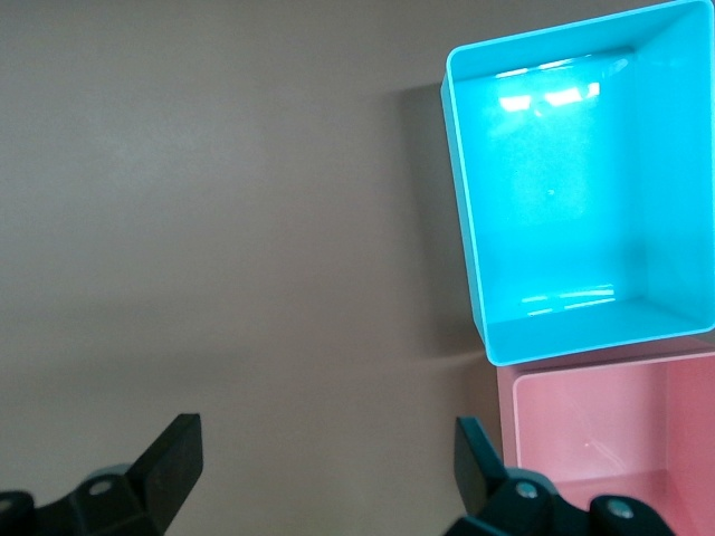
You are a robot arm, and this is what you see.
lens-to-blue bin at (571, 190) distance (inches)	20.3
the pink bin at (604, 434) depth (from camera) (inches)	22.7
camera range to the surface at (438, 76) (inches)	19.3
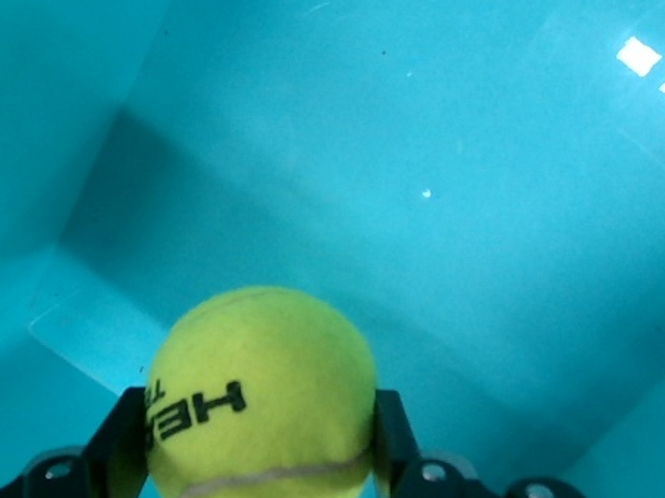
lens-to-tennis ball at (263, 415) distance (inches)	5.0
the surface at (479, 428) depth (from camera) (inches)	9.1
camera range to the surface at (391, 293) (inches)	8.5
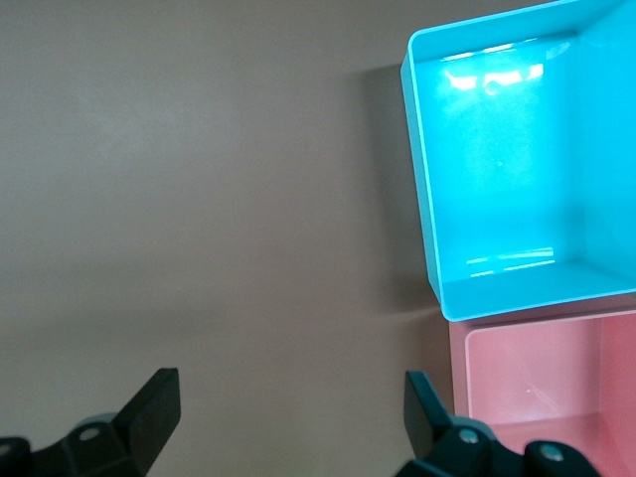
lens-to-empty pink bin at (527, 389) distance (inches)	22.7
the surface at (369, 319) depth (from camera) (inches)	21.8
camera range to the surface at (125, 249) (inches)	21.1
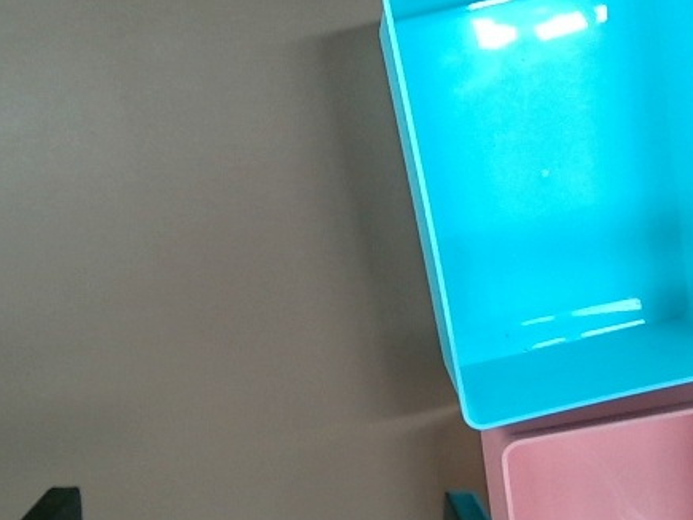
lens-to-surface at (521, 335) distance (inches)	21.7
the surface at (215, 461) depth (from camera) (inches)	21.5
camera range to the blue bin at (577, 169) (inches)	20.8
